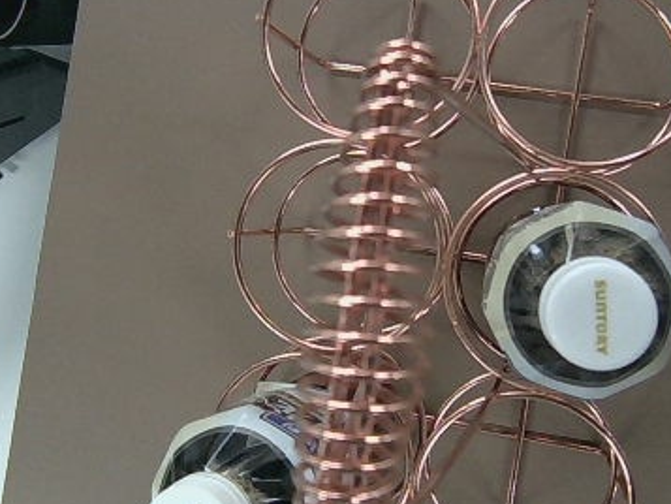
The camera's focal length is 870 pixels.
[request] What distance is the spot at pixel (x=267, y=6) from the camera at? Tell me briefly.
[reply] About 48.4cm.
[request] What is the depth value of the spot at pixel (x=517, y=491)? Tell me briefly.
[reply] 45.0cm from the camera.
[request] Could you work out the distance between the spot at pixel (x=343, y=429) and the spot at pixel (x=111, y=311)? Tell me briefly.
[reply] ~24.4cm
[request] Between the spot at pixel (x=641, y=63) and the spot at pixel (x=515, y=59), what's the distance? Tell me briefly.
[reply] My estimate is 6.3cm.
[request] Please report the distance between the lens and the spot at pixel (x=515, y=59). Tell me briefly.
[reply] The spot at pixel (x=515, y=59) sits about 45.7cm away.
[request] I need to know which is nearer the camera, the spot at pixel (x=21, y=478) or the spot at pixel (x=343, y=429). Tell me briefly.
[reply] The spot at pixel (x=343, y=429), I think.
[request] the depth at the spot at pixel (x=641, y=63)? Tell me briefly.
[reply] The camera is 44.2cm from the spot at pixel (x=641, y=63).
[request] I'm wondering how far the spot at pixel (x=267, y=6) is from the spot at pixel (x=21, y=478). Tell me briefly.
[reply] Somewhere around 30.5cm.
